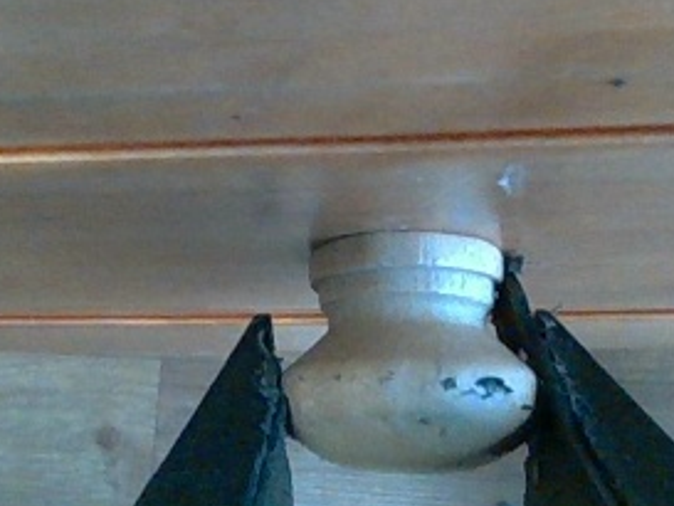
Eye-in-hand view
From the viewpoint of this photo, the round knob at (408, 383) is 8.4 centimeters away.
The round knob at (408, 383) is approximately 1.8 centimeters in width.
